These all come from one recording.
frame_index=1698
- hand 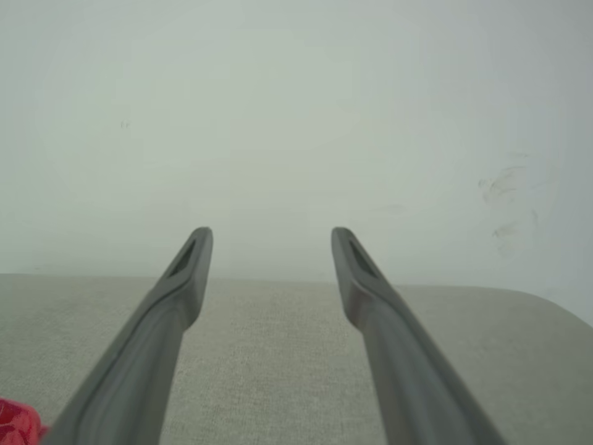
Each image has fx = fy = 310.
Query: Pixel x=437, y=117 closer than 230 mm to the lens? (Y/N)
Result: N.
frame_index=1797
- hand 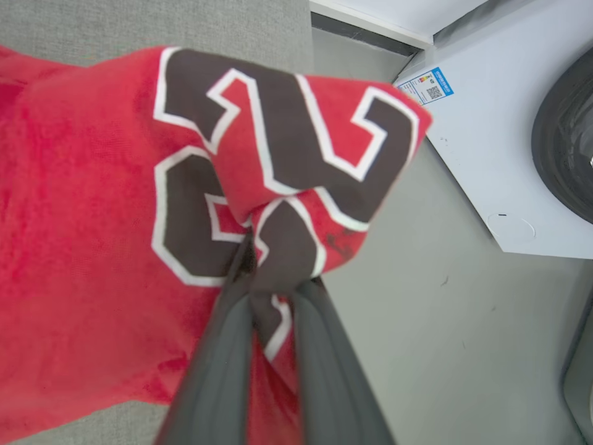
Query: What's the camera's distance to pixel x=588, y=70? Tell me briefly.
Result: It's roughly 487 mm from the lens.
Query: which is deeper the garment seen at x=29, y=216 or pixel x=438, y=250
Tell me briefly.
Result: It would be pixel x=438, y=250.
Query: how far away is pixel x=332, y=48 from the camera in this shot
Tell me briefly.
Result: It's about 660 mm away.
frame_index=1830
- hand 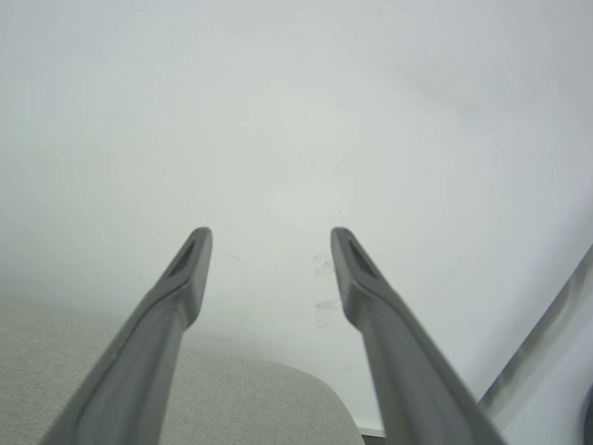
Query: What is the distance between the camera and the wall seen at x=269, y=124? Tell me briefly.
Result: 487 mm, roughly.
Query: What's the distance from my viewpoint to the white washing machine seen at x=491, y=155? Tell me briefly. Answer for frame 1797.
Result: The camera is 740 mm from the white washing machine seen at x=491, y=155.
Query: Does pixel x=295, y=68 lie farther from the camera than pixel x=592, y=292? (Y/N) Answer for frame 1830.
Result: N.
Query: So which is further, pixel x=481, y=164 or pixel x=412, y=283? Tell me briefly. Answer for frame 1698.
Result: I think pixel x=412, y=283.
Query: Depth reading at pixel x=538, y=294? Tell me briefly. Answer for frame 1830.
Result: Roughly 684 mm.
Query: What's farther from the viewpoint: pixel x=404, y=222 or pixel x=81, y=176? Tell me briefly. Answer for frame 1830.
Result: Pixel x=404, y=222 is further away.
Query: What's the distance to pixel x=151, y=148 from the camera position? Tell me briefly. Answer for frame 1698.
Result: About 612 mm.
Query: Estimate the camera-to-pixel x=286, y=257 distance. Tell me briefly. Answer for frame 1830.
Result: 570 mm from the camera.
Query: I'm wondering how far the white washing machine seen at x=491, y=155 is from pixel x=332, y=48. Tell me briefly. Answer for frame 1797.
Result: Just about 445 mm.
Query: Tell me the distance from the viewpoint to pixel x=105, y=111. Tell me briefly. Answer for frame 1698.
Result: Roughly 593 mm.
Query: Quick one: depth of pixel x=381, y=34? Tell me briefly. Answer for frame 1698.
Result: The depth is 517 mm.
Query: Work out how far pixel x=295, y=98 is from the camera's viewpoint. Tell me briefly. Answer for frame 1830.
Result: Roughly 481 mm from the viewpoint.
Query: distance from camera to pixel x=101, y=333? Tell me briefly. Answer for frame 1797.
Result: I'd estimate 126 mm.
